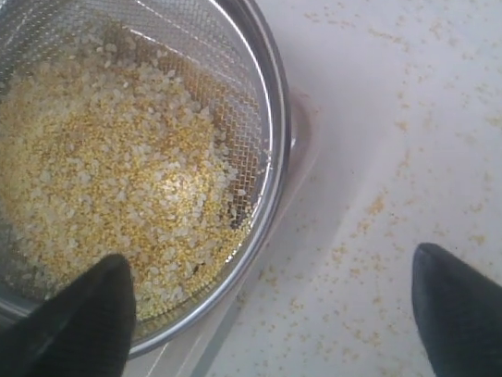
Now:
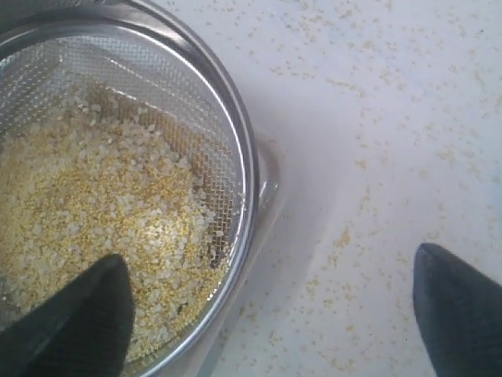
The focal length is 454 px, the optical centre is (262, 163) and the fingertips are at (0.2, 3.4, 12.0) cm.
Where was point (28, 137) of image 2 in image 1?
[37, 76]
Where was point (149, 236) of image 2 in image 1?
[165, 191]
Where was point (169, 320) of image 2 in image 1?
[184, 280]
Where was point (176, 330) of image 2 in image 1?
[191, 290]
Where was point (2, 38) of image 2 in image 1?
out of view
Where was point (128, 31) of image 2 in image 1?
out of view
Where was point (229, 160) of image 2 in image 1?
[255, 113]
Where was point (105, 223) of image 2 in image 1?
[119, 174]
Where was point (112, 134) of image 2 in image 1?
[128, 78]
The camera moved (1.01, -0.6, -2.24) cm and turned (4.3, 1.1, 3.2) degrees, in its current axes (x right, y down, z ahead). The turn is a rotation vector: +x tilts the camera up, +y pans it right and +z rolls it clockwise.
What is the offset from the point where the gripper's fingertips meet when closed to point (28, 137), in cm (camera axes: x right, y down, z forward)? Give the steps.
Match in image 1: (37, 76)
Lens distortion: small
Corrected for the turn = (37, 76) rotated by (-4.3, -1.1, -3.2) degrees = (25, 123)
Shift in y = 123 - 137 = -14 px
Pixels from centre = 123 - 163 = -40 px
Depth = (focal length * move down - pixels from centre * move ahead) / shift = (454 * (-0.6) - (-40) * (-2.24)) / (-14) = (-272.4 - 89.6) / (-14) = -362 / (-14) = 25.9 cm
Right of the camera: about -13.2 cm
Down from the camera: about -1.5 cm
Offset = (right, down, depth) - fingertips = (-13.2, -1.5, 25.9) - (0.2, 3.4, 12.0) = (-13.4, -4.9, 13.9) cm
Between the fingers? no
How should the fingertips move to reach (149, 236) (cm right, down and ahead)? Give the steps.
Match in image 1: (165, 191)
Lens distortion: small, but the point shifts too little to triangulate reliably
Estimated depth: about 24.8 cm
Right of the camera = (x - centre x) * depth / focal length = (149 - 262) * 24.8 / 454 = -6.2 cm
Down from the camera = (y - centre y) * depth / focal length = (236 - 163) * 24.8 / 454 = 4.0 cm
Offset = (right, down, depth) - fingertips = (-6.2, 4.0, 24.8) - (0.2, 3.4, 12.0) = (-6.4, 0.6, 12.8) cm
Between the fingers? no
